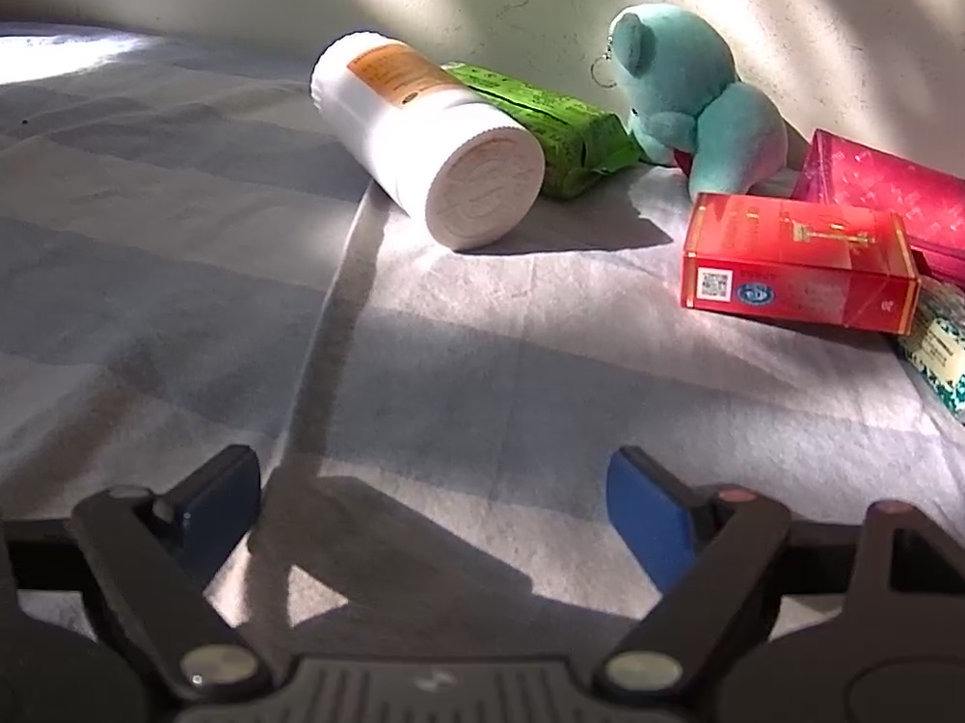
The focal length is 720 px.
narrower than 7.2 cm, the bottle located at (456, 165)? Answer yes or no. Yes.
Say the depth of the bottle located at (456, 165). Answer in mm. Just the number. 236
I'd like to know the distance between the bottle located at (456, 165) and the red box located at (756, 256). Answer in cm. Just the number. 10.9
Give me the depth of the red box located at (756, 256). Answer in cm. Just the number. 23.4
